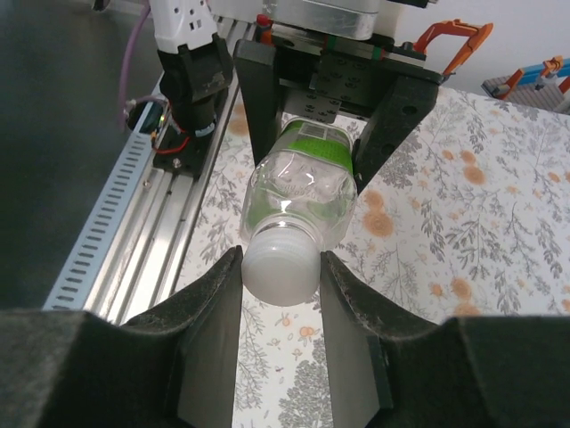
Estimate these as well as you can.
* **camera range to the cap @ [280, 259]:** 13.8 cm
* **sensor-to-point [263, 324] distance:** 41.5 cm
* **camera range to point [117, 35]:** 64.7 cm
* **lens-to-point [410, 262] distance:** 49.0 cm
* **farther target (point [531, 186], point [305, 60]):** point [531, 186]
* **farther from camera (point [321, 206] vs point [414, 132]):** point [414, 132]
